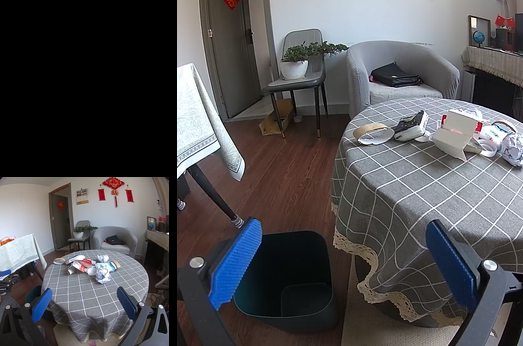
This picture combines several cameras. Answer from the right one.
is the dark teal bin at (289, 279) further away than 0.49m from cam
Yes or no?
yes
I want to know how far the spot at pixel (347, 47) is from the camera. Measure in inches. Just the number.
56.0
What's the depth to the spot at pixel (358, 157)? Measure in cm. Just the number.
31.3
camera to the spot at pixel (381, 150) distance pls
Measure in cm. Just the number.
32.5
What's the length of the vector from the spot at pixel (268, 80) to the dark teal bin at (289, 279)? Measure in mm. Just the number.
2823
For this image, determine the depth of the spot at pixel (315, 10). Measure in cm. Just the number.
135.1
